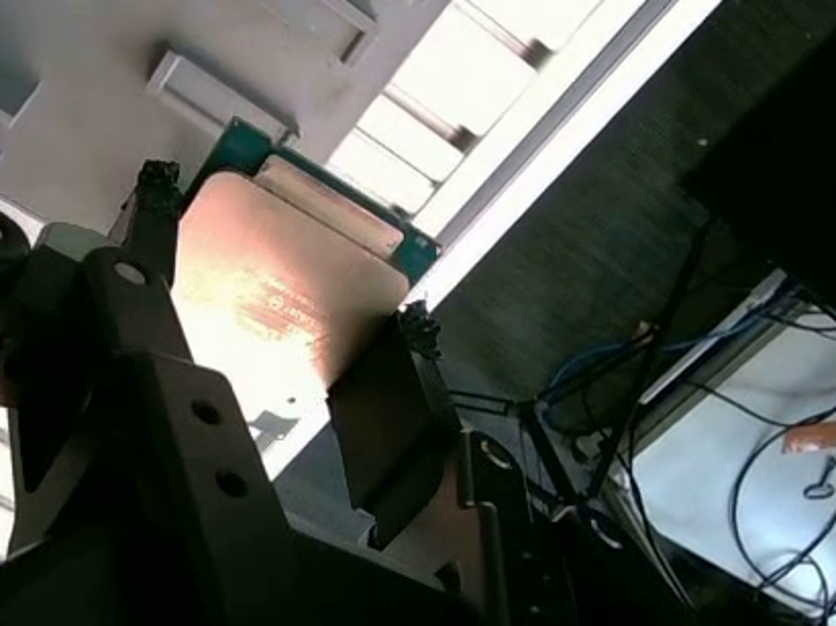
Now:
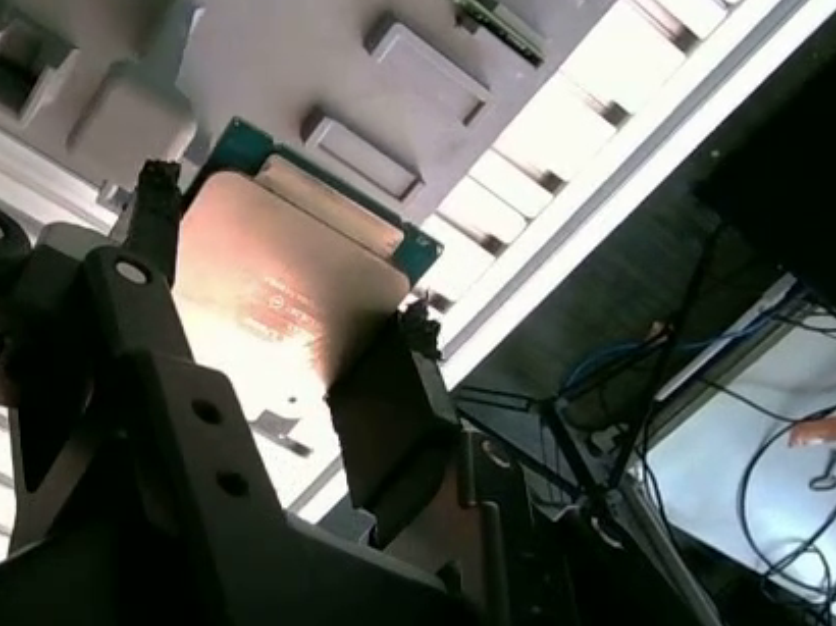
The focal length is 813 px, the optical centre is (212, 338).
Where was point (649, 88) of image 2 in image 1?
[575, 21]
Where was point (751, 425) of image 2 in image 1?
[742, 430]
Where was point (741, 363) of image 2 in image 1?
[730, 365]
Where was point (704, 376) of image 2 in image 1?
[691, 378]
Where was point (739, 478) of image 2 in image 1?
[730, 485]
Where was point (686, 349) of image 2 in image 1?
[671, 350]
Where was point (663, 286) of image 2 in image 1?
[650, 284]
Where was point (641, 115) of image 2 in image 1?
[564, 53]
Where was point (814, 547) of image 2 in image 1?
[810, 558]
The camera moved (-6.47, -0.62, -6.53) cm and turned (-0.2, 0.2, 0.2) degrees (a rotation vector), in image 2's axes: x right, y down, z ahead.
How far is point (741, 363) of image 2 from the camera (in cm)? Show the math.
Same point in image 1: (730, 365)
Lens distortion: small
Corrected for the turn = (730, 365) rotated by (0.2, -0.2, -0.2) degrees = (726, 360)
Shift in x = 726 - 741 = -15 px
Pixels from centre = 726 - 212 = 514 px
Depth = (focal length * move right - pixels from centre * move ahead) / shift = (813 * (-6.47) - 514 * (-6.53)) / (-15) = (-5260.11 - (-3356.42)) / (-15) = -1903.69 / (-15) = 126.9 cm
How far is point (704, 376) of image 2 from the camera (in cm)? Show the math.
Same point in image 1: (691, 378)
Lens distortion: small
Corrected for the turn = (691, 378) rotated by (0.2, -0.2, -0.2) degrees = (687, 373)
Shift in x = 687 - 704 = -17 px
Pixels from centre = 687 - 212 = 475 px
Depth = (focal length * move right - pixels from centre * move ahead) / shift = (813 * (-6.47) - 475 * (-6.53)) / (-17) = (-5260.11 - (-3101.75)) / (-17) = -2158.36 / (-17) = 127.0 cm
